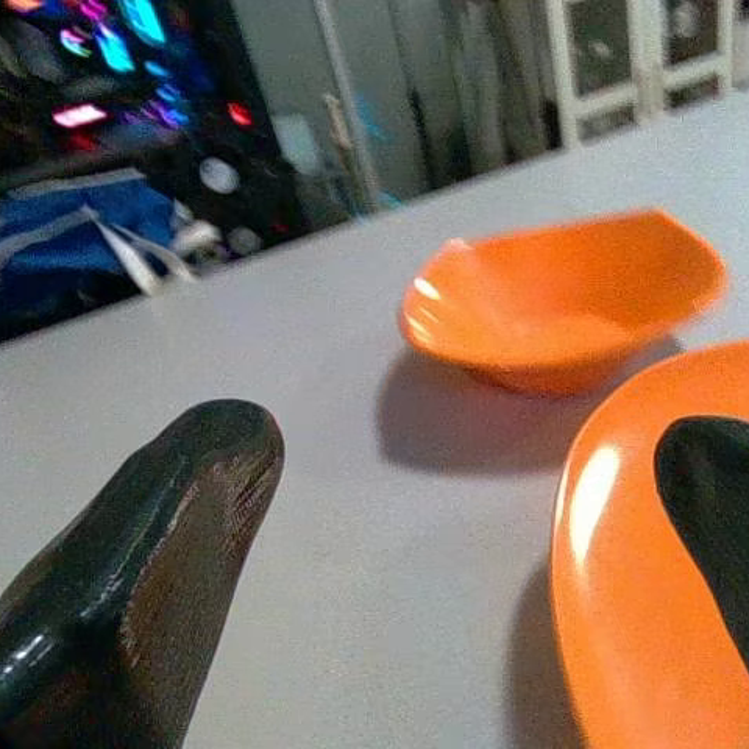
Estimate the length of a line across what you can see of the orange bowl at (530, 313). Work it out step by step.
True size ≈ 16.5 cm
Edge pixels: (404, 334), (726, 281)
Size in pixels = √((726 − 404)² + (334 − 281)²) = 326 px
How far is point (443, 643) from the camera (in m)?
0.227
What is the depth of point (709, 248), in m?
0.343
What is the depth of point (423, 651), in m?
0.226
